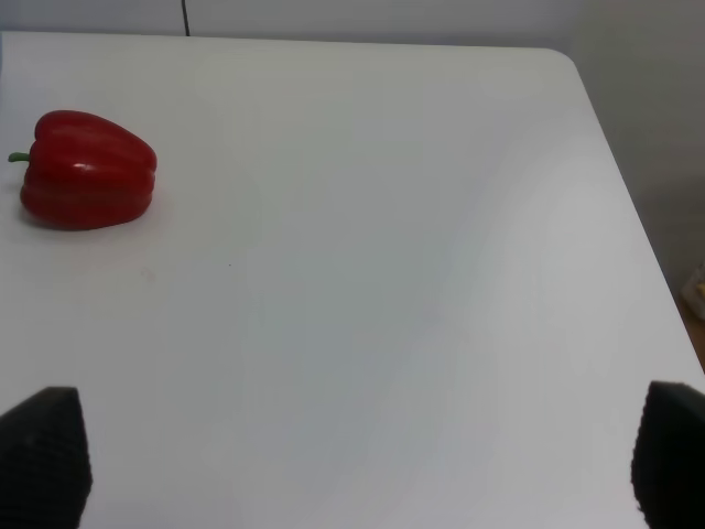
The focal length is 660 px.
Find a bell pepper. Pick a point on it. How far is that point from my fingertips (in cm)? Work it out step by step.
Where the fingertips would meet: pixel (376, 439), depth ≈ 12.0 cm
Bell pepper: pixel (89, 170), depth ≈ 45.5 cm
Forward = object depth - fingertip depth = 45.5 - 12.0 = 33.5 cm
Right of the fingertips ≈ -18.2 cm
Down from the fingertips ≈ -9.8 cm
Distance = √(forward² + right² + down²) = √(33.5² + (-18.2)² + (-9.8)²) = 39.4 cm
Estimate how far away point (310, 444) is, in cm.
40.1
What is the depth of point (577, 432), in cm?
41.7
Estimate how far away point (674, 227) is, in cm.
99.6
